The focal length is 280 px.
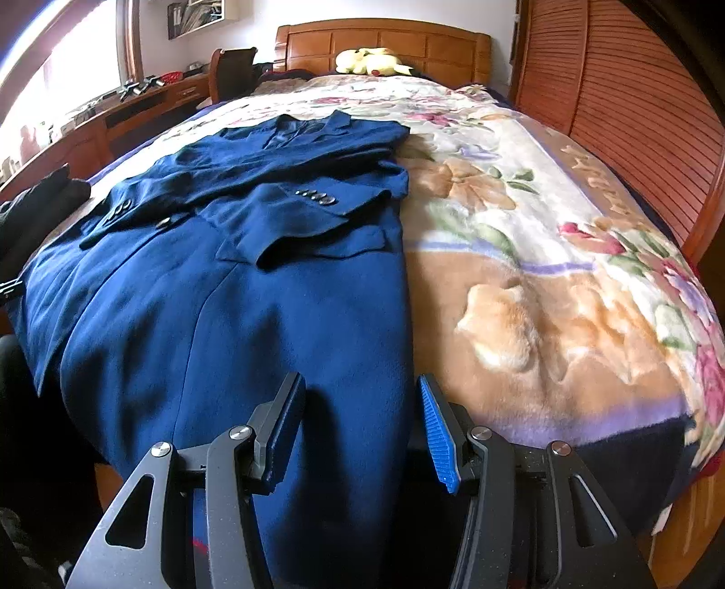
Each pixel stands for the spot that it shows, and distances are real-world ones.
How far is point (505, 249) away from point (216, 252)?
8.76 inches

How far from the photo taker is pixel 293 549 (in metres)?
0.078

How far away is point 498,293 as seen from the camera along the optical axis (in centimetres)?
16.1

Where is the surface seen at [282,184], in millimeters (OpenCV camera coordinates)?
(-77, -131, 259)

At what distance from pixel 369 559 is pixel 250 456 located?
6.3 cm

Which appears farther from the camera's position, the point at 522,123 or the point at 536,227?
the point at 522,123

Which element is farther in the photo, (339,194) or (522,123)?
(522,123)

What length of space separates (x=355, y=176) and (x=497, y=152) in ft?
1.037

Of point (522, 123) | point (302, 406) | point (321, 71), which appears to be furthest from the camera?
point (321, 71)

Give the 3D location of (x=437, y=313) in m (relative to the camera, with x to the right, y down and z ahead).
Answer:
(0.044, -0.001, 0.155)

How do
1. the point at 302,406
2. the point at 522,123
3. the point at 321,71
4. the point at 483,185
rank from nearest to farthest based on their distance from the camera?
the point at 302,406
the point at 483,185
the point at 522,123
the point at 321,71

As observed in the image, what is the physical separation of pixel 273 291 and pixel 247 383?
58 millimetres

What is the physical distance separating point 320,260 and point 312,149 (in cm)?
22.9

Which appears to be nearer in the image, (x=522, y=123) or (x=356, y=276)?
(x=356, y=276)

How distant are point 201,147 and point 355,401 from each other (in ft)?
1.669

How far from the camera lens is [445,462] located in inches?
2.86

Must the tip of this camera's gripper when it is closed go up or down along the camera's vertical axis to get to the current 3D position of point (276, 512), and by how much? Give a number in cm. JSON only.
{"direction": "down", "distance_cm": 4.0}

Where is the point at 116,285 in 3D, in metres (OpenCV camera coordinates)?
(-0.183, -0.022, 0.156)

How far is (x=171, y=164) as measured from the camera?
329mm

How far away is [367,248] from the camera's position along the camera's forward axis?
0.176 meters

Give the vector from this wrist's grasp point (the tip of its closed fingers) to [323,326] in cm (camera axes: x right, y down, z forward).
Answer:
(-1.9, -3.1, 1.2)

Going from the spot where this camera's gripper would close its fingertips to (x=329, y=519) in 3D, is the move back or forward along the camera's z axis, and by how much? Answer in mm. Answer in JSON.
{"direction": "back", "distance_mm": 42}

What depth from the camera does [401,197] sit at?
0.764 ft

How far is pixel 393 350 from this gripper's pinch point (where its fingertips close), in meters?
0.025

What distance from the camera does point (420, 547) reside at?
0.284 feet

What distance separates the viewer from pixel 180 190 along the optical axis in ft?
0.810

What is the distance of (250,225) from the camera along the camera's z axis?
0.193 meters
